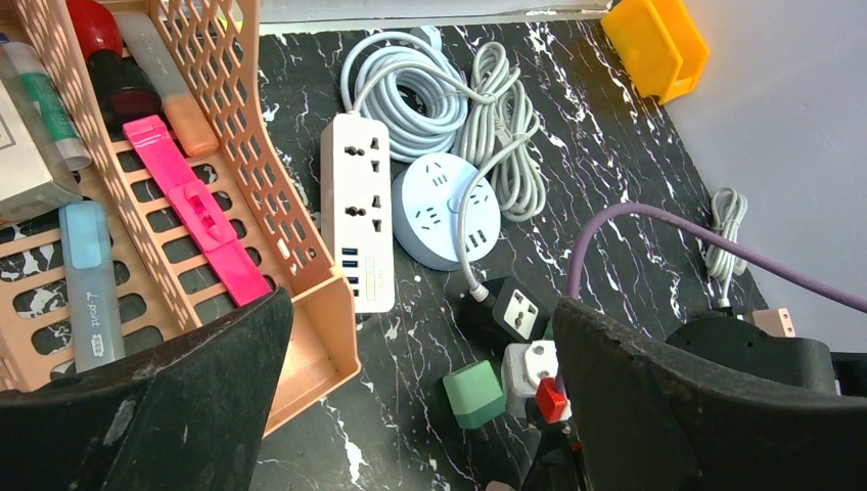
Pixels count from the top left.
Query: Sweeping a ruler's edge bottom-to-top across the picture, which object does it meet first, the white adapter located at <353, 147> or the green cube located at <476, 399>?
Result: The green cube
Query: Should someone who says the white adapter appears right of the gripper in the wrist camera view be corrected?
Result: Yes
